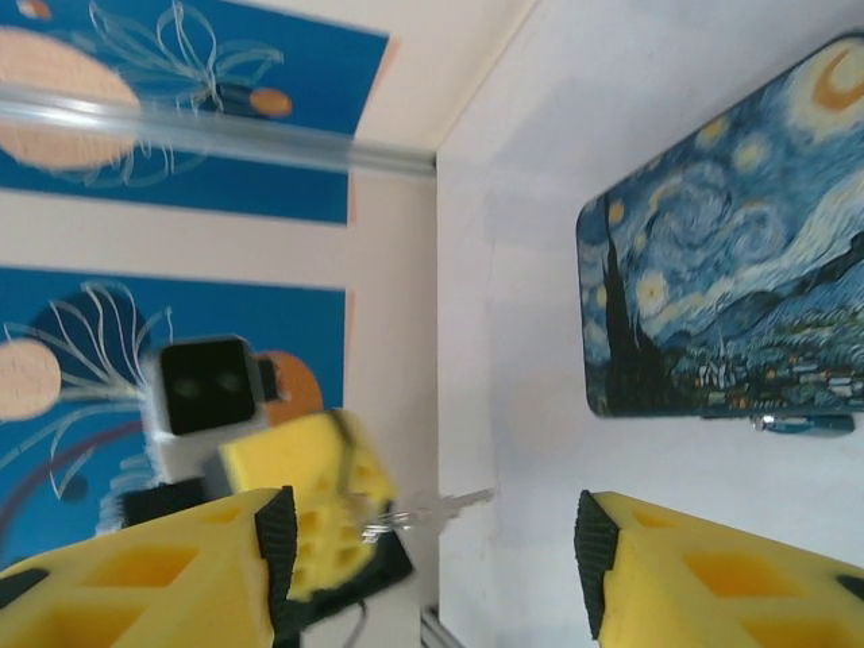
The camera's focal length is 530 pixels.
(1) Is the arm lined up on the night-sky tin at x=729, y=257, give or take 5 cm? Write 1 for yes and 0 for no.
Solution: 0
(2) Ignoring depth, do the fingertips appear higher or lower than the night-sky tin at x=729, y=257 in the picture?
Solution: lower
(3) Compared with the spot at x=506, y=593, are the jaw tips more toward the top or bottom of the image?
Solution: top
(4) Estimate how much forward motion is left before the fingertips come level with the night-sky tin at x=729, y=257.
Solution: 14.0 cm
